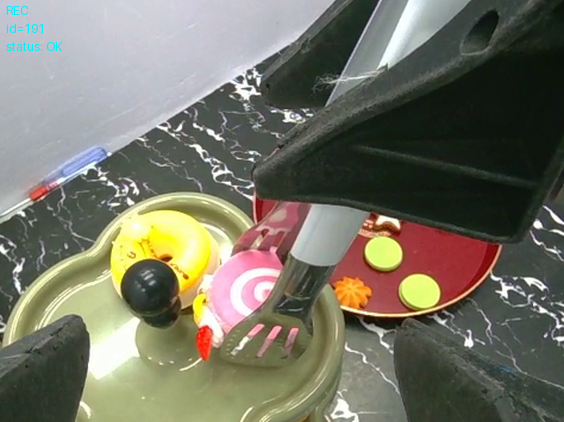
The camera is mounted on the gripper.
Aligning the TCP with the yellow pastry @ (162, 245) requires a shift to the left.
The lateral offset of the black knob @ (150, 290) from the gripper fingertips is 2 inches to the left.
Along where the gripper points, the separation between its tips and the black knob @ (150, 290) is 3 inches.
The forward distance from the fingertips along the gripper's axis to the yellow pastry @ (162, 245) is 5 inches.
